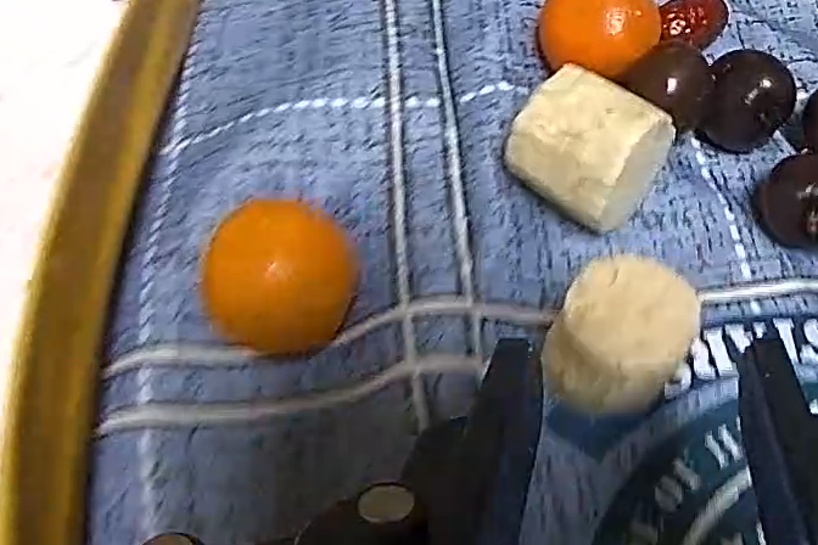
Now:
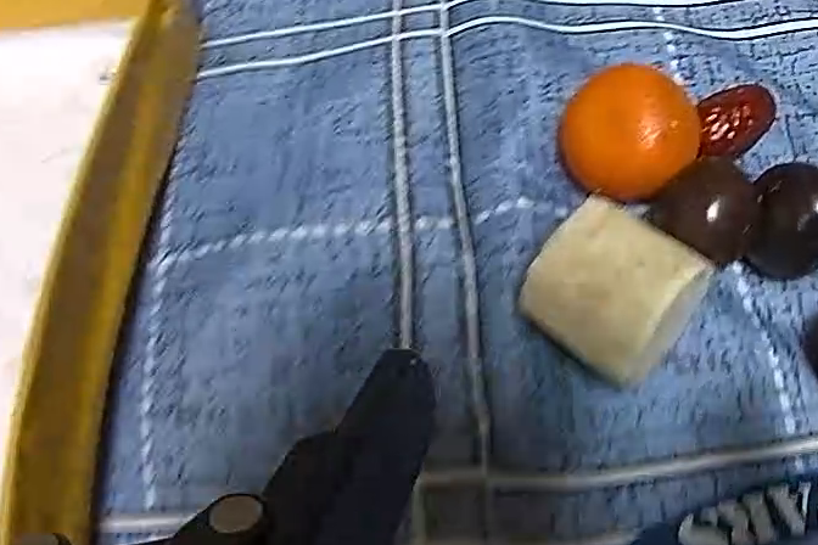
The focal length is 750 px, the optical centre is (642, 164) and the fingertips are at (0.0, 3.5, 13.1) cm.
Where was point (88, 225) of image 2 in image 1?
[105, 119]
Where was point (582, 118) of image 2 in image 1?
[556, 12]
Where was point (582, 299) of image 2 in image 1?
[558, 141]
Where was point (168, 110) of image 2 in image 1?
[180, 23]
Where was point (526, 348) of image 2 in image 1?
[506, 202]
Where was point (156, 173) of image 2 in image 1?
[168, 76]
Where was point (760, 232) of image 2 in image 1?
[714, 103]
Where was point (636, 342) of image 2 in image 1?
[607, 176]
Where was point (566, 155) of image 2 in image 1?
[542, 45]
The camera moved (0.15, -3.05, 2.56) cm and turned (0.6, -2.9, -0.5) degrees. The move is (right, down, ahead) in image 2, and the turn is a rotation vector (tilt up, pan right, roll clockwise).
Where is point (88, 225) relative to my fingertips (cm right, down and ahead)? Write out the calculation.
Match in image 1: (105, 119)
Lens distortion: too large to triangulate
Depth ≈ 13.6 cm
Right of the camera ≈ -12.6 cm
Down from the camera ≈ 1.4 cm
Offset = (right, down, depth) − fingertips = (-12.6, 1.4, 13.6) − (0.0, 3.5, 13.1) = (-12.6, -2.1, 0.5) cm
Would the fingertips close on that exact spot? no
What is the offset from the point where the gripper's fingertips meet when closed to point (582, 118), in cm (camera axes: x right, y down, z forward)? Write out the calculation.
Match in image 1: (556, 12)
Lens distortion: small
With the camera's turn undone = (556, 12) rotated by (-0.6, 2.9, 0.5) degrees = (596, 20)
Shift in y = 20 − 118 = -98 px
Pixels from centre = 20 − 164 = -144 px
Depth = (focal length × move down − pixels from centre × move ahead) / shift = (750 × (-3.05) − (-144) × 2.56) / (-98) = (-2287.5 − (-368.64)) / (-98) = -1918.86 / (-98) = 19.6 cm
Right of the camera = (x − centre x) × depth / focal length = (582 − 642) × 19.6 / 750 = -1.6 cm
Down from the camera = (y − centre y) × depth / focal length = (118 − 164) × 19.6 / 750 = -1.2 cm
Offset = (right, down, depth) − fingertips = (-1.6, -1.2, 19.6) − (0.0, 3.5, 13.1) = (-1.6, -4.7, 6.5) cm
Would the fingertips close on that exact spot? no
